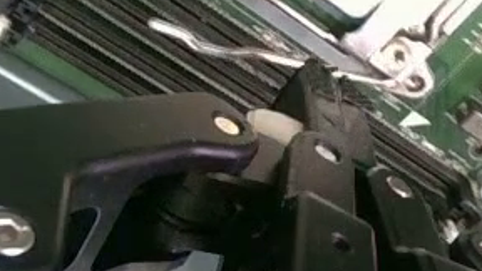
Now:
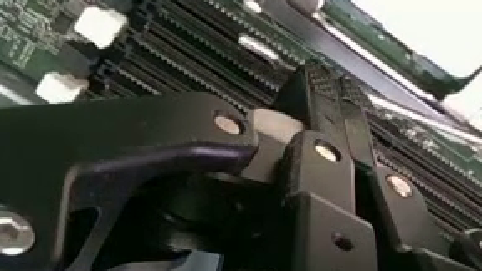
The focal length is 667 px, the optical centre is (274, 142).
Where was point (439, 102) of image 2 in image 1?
[340, 42]
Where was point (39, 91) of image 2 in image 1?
out of view
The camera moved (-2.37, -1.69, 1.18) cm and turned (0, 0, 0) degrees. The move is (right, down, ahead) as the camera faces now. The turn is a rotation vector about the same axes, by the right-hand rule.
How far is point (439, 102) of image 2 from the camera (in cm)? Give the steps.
In image 1: (340, 42)
Lens distortion: small
Without the rotation = (340, 42) rotated by (0, 0, 0) degrees = (340, 42)
Parallax in x = 340 - 439 = -99 px
Pixels from centre = 340 - 274 = 66 px
Depth = (focal length · move right - pixels from centre · move ahead) / parallax = (667 · (-2.37) - 66 · 1.18) / (-99) = (-1580.79 - 77.88) / (-99) = -1658.67 / (-99) = 16.8 cm
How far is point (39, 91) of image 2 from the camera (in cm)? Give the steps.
In image 1: out of view, so can't triangulate
Depth by eye ≈ 15.5 cm
